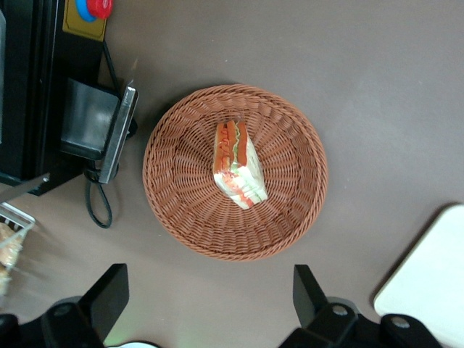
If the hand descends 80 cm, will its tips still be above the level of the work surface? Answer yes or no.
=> no
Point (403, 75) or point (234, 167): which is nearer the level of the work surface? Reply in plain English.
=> Of point (403, 75) and point (234, 167), point (403, 75) is lower.
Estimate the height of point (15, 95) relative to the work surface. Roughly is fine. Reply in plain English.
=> Measured up from the work surface, point (15, 95) is at 14 cm.
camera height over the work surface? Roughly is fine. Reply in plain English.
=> The lens's height over the work surface is 48 cm.
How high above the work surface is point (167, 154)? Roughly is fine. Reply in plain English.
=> Measured up from the work surface, point (167, 154) is at 2 cm.
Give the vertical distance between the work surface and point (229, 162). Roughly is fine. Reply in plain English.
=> Measured up from the work surface, point (229, 162) is at 12 cm.
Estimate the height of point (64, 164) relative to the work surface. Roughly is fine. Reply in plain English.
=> Point (64, 164) is 7 cm above the work surface.
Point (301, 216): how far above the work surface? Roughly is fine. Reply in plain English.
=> Measured up from the work surface, point (301, 216) is at 5 cm.
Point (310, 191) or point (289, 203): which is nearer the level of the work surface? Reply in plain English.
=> Of point (310, 191) and point (289, 203), point (289, 203) is lower.
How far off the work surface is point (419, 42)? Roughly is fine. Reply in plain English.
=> Point (419, 42) is 0 cm above the work surface.
